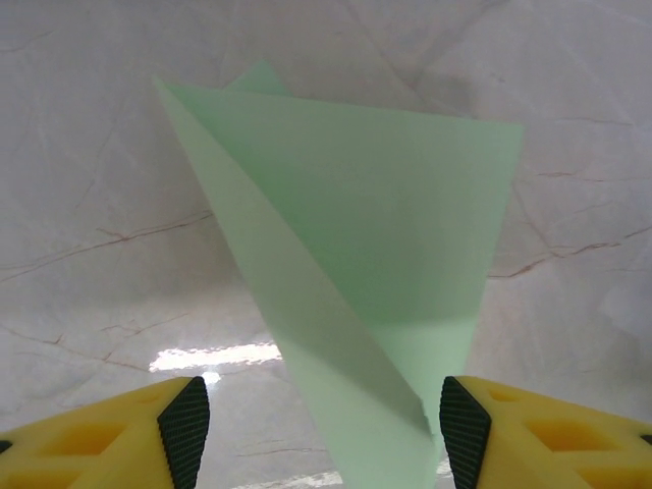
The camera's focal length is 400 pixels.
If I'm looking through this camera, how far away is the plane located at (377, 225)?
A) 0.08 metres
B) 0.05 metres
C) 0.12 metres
C) 0.12 metres
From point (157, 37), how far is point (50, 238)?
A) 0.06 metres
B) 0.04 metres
A) 0.06 metres
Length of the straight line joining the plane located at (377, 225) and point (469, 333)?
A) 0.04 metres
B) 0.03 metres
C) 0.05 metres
C) 0.05 metres
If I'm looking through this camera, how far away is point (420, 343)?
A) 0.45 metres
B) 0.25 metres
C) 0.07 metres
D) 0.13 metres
D) 0.13 metres
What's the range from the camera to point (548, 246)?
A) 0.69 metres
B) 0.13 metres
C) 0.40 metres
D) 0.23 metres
B) 0.13 metres
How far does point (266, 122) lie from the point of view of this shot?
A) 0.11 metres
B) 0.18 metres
A) 0.11 metres
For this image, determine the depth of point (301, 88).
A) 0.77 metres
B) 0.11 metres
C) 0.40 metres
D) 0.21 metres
B) 0.11 metres
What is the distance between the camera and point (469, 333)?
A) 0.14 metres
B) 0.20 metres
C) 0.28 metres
A) 0.14 metres
